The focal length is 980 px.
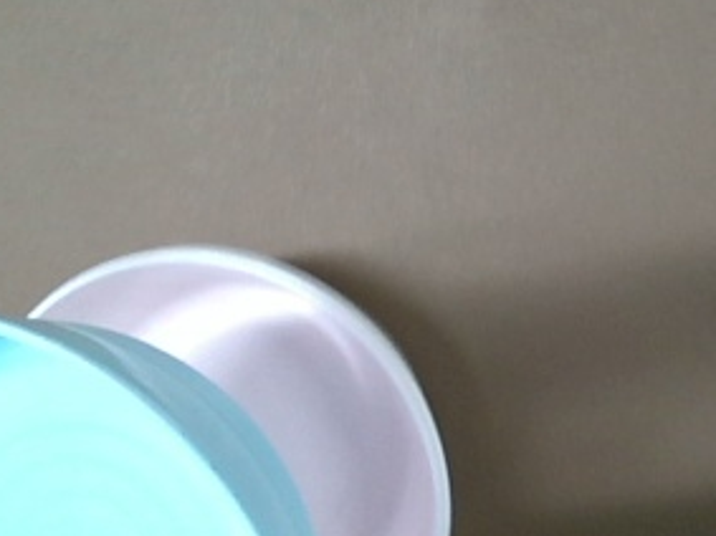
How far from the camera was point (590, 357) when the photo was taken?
0.818ft

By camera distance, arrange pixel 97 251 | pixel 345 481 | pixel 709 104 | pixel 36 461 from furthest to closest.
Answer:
pixel 97 251, pixel 345 481, pixel 709 104, pixel 36 461

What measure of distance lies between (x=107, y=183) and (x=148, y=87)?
2.9 cm

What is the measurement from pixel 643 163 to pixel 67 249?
160mm

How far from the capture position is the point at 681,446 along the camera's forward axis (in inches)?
9.67

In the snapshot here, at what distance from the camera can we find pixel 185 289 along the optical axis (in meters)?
0.264

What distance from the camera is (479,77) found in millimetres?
250

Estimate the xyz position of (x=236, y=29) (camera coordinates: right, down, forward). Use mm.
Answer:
(-32, -63, 265)

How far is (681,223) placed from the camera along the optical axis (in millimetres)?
241

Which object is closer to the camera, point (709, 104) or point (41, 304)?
point (709, 104)

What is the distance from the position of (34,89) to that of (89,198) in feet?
0.113

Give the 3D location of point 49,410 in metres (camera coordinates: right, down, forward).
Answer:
(-0.059, 0.027, 0.186)

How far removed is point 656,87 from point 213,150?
4.59 inches

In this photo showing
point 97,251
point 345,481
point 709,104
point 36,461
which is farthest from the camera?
point 97,251

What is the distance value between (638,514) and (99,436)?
0.141 metres

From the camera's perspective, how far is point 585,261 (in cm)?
24.8

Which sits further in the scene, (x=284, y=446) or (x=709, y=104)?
(x=284, y=446)

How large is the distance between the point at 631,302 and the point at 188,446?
14.3cm

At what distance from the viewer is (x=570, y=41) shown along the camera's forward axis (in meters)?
0.244

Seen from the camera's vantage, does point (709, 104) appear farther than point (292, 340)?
No

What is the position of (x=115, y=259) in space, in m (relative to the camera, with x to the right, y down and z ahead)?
(-0.069, -0.002, 0.279)

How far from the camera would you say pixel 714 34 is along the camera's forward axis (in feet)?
0.775

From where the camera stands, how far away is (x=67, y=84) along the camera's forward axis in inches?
10.95
